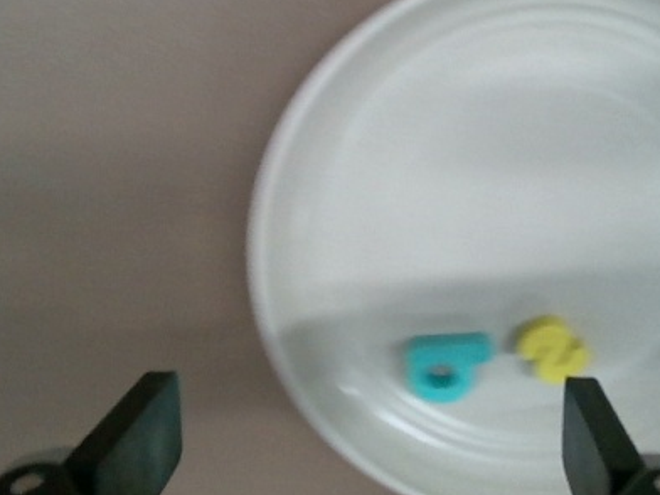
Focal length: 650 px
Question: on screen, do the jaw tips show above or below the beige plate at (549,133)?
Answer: below

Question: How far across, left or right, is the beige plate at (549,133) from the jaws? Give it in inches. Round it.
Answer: right by 2 inches

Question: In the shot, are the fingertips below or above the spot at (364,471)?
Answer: above

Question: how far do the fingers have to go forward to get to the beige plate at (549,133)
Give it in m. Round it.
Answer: roughly 0.07 metres

